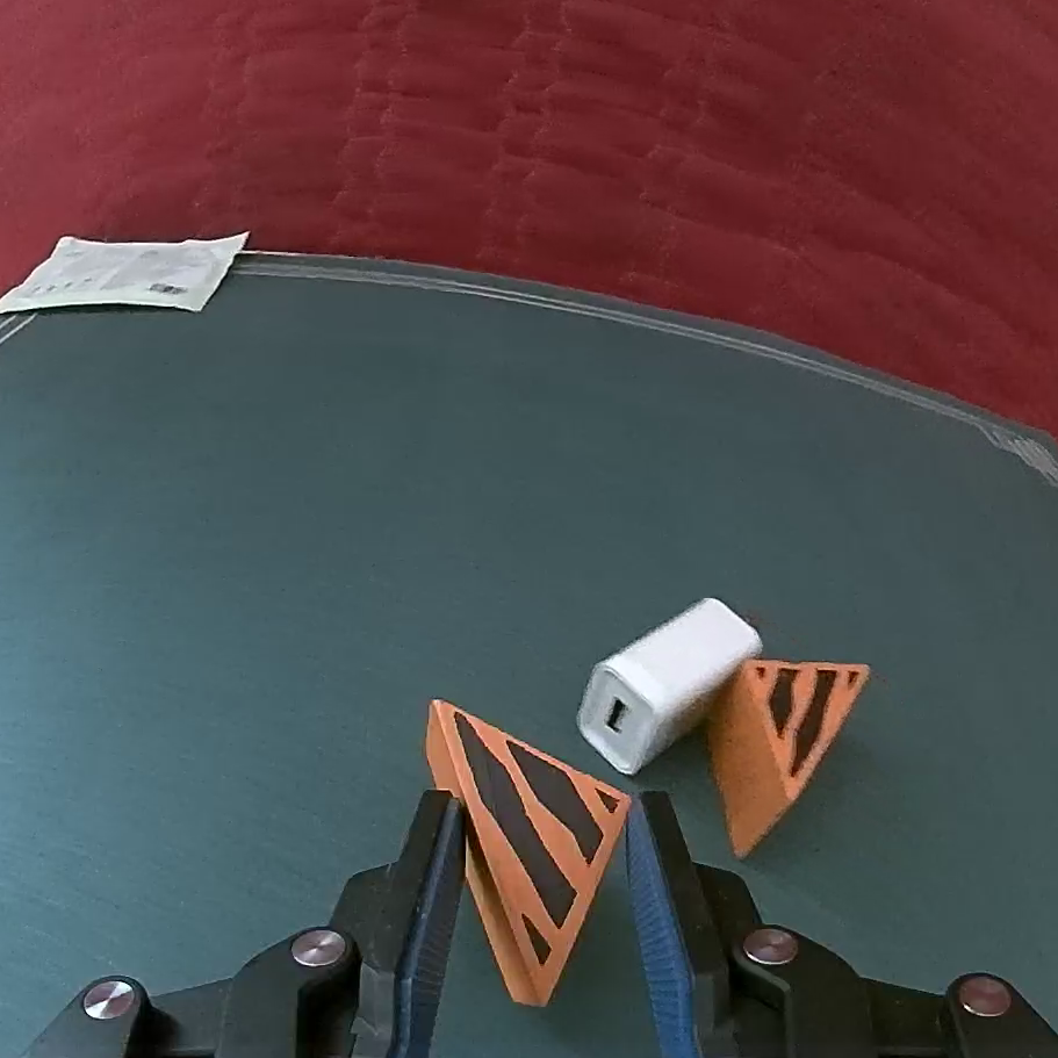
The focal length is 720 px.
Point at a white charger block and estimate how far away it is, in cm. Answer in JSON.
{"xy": [648, 691], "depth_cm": 16.0}
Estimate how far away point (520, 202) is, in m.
0.42
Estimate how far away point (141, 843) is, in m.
0.13
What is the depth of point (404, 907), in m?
0.09
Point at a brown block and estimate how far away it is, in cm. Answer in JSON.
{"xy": [777, 718], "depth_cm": 16.2}
